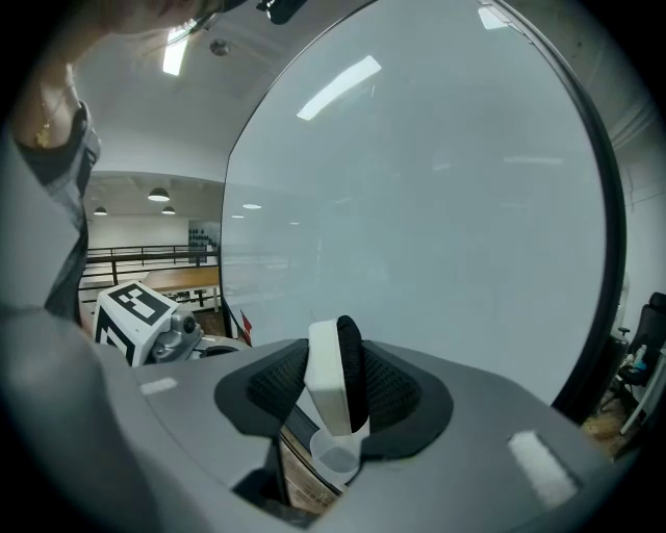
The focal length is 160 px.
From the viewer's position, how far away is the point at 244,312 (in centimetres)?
48.5

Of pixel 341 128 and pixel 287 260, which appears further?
pixel 287 260

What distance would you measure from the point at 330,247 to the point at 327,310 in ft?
0.263

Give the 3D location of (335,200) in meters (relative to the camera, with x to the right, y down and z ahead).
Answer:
(0.002, -0.075, 0.174)

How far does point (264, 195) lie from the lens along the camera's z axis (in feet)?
1.043

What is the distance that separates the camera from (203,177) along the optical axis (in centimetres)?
168.0

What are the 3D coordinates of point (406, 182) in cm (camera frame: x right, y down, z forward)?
(6.0, -6.8, 11.5)

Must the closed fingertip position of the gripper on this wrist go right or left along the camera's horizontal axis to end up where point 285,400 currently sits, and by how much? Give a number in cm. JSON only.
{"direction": "left", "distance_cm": 2.5}

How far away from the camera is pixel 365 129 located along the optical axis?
135 millimetres

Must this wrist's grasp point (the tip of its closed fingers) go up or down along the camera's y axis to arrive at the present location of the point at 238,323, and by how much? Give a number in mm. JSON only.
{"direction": "down", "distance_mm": 185}

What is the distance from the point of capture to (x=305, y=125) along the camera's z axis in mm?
208

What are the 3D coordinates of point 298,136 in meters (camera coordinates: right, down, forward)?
(-0.062, -0.221, 0.224)

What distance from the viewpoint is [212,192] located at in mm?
3050

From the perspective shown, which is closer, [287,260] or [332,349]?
[332,349]

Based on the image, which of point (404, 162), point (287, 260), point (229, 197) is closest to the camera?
point (404, 162)

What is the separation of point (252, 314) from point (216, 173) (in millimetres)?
2504

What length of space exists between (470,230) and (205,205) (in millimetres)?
4757

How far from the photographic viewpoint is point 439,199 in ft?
0.323

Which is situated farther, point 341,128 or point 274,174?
point 274,174

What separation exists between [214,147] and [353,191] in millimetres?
2735

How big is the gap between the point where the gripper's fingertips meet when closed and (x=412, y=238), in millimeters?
102

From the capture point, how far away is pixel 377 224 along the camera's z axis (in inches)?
5.50

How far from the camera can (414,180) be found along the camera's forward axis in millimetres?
110

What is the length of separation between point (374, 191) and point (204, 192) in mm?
4525

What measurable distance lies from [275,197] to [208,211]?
179.40 inches

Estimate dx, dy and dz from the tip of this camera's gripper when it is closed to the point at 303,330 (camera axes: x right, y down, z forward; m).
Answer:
(-0.042, 0.051, 0.129)

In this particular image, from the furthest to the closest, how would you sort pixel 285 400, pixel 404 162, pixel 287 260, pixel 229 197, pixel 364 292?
pixel 229 197 > pixel 287 260 > pixel 364 292 > pixel 404 162 > pixel 285 400
